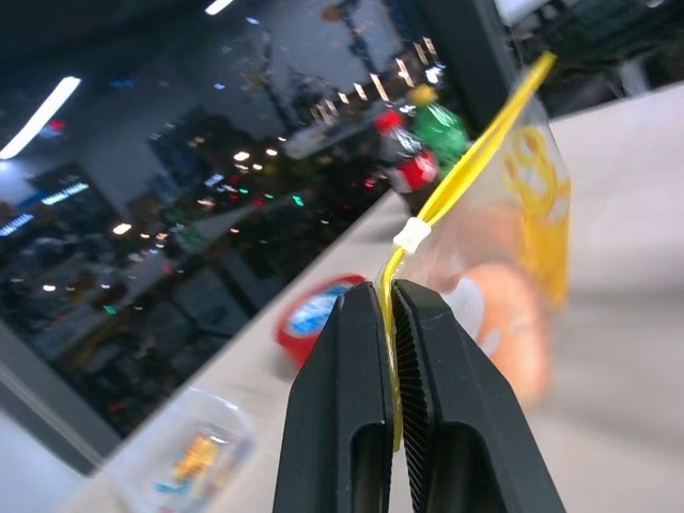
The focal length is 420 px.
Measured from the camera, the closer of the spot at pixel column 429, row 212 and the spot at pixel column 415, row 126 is the spot at pixel column 429, row 212.
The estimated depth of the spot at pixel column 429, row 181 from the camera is 50.8 cm.
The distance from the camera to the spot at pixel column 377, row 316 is 8.0 cm.
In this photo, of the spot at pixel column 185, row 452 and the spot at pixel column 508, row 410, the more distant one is the spot at pixel column 185, row 452.
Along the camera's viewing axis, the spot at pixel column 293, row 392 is 6.9 cm out.
